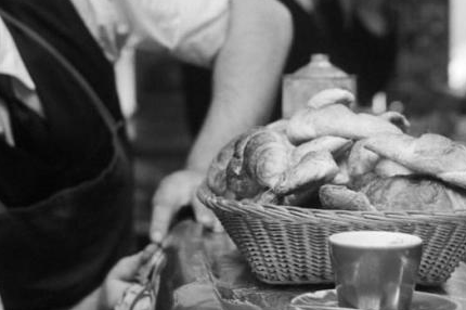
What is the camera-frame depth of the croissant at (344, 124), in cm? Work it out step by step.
Edge pixels: (285, 130), (403, 123)
Real size across the line of sight ≈ 12.7 cm
Size in the image = √((403 − 285)² + (130 − 123)²) = 118 px
Focal length ≈ 1370 px
Distance = focal length × real size / size in the image = 1370 × 12.7 / 118 = 147.4 cm
